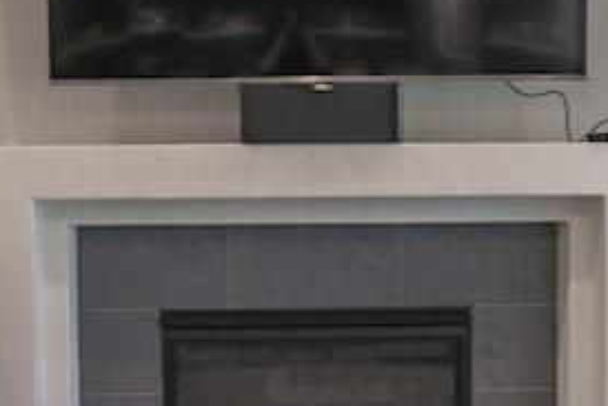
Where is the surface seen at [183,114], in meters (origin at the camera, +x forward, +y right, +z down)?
(3.11, -0.36, -0.26)

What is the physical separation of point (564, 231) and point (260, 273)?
0.90 meters

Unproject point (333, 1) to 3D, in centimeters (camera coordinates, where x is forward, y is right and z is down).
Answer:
(288, 8, -56)

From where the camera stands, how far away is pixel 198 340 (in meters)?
3.15

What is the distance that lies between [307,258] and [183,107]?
58cm

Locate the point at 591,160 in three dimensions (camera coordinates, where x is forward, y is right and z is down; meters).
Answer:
(2.93, 0.81, -0.12)

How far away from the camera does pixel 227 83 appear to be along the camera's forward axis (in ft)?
9.70

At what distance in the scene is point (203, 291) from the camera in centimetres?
313

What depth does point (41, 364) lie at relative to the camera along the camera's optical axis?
303cm

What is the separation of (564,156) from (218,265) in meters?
1.05

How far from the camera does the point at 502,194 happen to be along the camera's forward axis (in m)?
2.93

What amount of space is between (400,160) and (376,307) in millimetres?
481

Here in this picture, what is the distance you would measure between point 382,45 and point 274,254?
70 centimetres

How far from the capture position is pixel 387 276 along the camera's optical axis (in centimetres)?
313

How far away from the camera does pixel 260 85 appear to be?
2.87 metres

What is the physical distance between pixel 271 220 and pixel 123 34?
0.67 m

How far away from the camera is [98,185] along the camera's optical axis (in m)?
2.94

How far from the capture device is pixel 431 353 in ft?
10.4
